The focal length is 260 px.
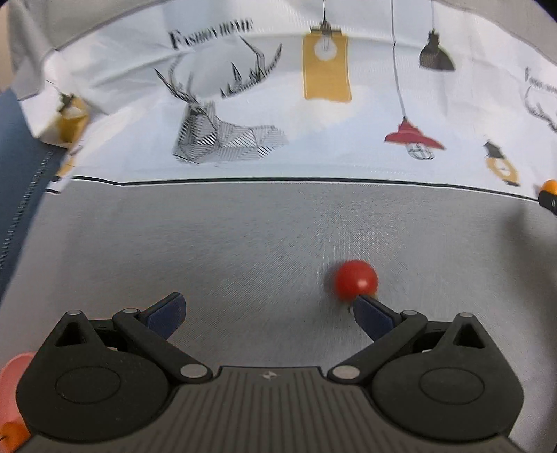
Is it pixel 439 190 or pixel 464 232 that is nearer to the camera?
pixel 464 232

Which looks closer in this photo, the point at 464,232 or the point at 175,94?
the point at 464,232

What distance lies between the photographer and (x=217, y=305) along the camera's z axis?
7.15 inches

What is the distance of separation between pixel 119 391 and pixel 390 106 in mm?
357

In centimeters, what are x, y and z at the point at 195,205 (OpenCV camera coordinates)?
(-7.0, -2.5, 22.9)

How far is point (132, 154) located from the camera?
10.65 inches

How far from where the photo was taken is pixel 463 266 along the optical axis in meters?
0.176

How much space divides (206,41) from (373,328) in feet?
1.178

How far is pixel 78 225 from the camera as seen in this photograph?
0.219 m

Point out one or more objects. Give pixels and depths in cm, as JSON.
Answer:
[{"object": "red tomato", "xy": [355, 281], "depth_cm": 16.3}]

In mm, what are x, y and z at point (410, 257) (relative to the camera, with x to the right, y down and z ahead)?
(111, 20, 187)

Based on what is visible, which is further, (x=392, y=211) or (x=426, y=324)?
(x=392, y=211)

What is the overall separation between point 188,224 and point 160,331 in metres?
0.128

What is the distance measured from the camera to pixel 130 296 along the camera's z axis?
0.186 metres

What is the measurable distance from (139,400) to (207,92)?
13.37 inches

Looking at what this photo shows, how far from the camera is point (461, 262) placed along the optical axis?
0.178 metres

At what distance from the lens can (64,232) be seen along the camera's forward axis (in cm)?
21.4

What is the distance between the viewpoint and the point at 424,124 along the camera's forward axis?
26.6cm
